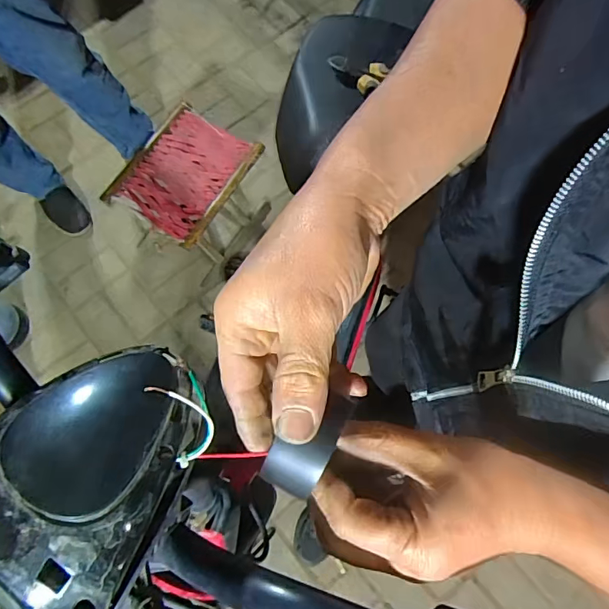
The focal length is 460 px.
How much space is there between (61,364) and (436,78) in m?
1.22

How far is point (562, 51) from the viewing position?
210mm

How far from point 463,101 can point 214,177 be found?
88.3cm

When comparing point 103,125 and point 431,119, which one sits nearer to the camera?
point 431,119

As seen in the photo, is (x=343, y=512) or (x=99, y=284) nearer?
(x=343, y=512)

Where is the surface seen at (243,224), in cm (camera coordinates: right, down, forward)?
(-17.5, -22.7, 131.3)

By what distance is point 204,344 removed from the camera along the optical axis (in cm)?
123.4

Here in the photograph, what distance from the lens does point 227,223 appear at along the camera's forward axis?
1.32 metres

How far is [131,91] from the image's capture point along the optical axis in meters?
1.37

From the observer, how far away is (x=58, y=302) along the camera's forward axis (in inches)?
49.18

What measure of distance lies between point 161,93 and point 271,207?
0.52 meters

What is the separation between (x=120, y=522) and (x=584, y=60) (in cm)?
28.6

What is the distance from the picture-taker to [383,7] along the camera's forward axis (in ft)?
2.78

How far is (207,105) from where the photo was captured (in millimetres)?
1400

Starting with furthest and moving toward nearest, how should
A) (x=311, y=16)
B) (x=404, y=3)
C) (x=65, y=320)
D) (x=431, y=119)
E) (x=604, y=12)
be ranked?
(x=311, y=16) → (x=65, y=320) → (x=404, y=3) → (x=431, y=119) → (x=604, y=12)

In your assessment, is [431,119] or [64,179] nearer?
[431,119]

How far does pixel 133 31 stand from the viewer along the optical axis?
1.47 meters

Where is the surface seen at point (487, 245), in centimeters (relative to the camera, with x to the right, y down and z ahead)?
(13.2, -4.2, 33.1)

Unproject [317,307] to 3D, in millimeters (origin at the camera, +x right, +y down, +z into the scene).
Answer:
(5, 1, 196)

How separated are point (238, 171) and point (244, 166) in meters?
0.02

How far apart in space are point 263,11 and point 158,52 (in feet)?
1.20

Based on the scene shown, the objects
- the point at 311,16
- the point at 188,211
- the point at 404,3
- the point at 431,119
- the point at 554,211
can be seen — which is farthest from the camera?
the point at 311,16

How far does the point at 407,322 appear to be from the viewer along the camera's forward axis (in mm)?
527
